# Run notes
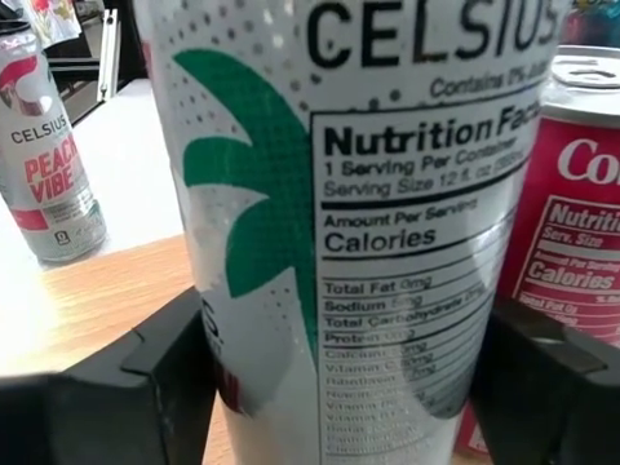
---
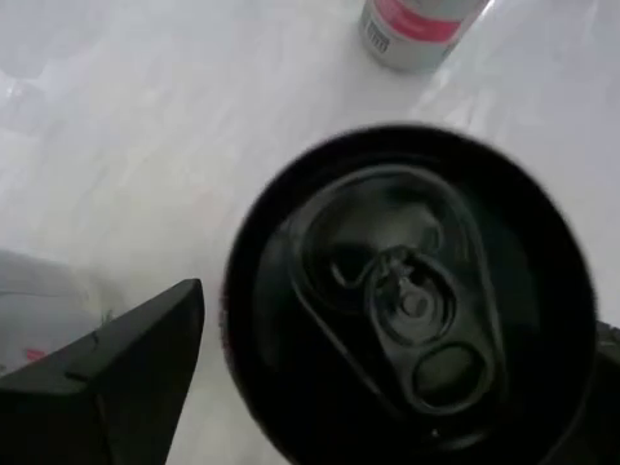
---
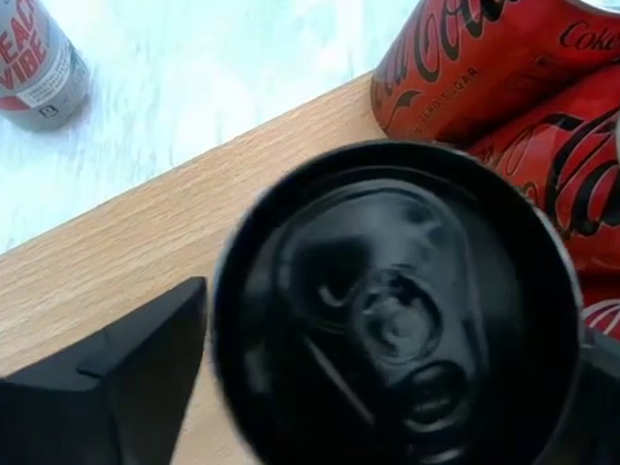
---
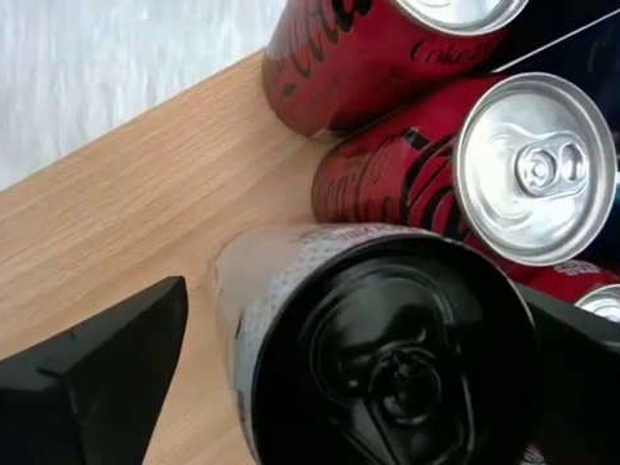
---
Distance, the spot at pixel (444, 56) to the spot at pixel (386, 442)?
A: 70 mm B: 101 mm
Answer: B
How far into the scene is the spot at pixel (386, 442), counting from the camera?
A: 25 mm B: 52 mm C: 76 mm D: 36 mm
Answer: C
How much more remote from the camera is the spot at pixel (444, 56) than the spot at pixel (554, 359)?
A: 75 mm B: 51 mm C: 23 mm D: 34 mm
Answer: D
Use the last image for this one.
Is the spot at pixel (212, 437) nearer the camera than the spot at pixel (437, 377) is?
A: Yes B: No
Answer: B
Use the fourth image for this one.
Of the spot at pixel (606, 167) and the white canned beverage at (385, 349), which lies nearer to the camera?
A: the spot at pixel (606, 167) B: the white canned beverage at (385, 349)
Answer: B
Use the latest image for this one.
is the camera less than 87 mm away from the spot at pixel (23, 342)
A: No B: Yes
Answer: A
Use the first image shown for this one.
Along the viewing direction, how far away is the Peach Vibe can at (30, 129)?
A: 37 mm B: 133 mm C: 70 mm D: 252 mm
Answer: D
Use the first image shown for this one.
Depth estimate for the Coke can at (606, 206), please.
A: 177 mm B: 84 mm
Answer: B
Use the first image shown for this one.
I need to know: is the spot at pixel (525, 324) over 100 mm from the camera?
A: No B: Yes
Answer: A
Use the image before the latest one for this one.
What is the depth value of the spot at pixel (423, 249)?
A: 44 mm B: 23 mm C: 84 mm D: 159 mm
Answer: C
